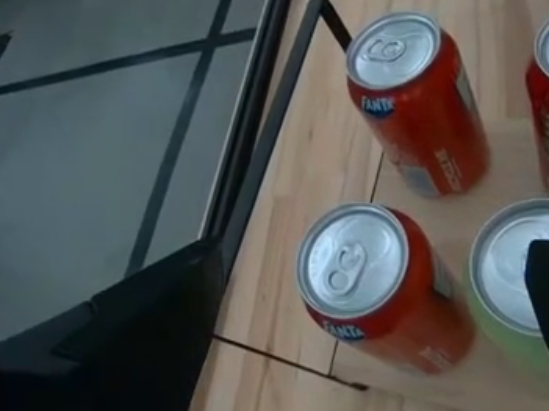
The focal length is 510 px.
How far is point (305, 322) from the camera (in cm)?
40.2
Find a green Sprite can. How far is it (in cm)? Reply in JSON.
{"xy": [535, 219], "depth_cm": 19.9}
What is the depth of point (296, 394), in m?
0.377
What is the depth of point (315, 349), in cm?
38.7
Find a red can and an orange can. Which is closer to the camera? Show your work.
Red can: at (410, 88), depth ~ 26.3 cm
Orange can: at (374, 282), depth ~ 21.4 cm
Compare the depths: 21.4 < 26.3
Closer: orange can
